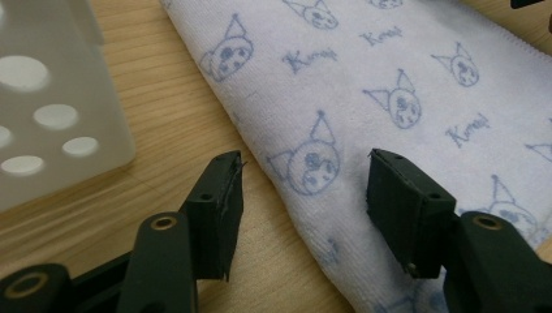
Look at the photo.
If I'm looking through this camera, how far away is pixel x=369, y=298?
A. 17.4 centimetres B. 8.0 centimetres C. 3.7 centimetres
B
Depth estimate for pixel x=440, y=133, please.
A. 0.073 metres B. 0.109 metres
B
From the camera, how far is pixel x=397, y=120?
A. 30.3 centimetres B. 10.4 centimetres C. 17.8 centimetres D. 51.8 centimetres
B
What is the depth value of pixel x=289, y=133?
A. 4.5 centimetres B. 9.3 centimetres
B
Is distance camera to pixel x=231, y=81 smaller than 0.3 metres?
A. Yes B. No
A
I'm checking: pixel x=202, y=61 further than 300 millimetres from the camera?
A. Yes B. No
B
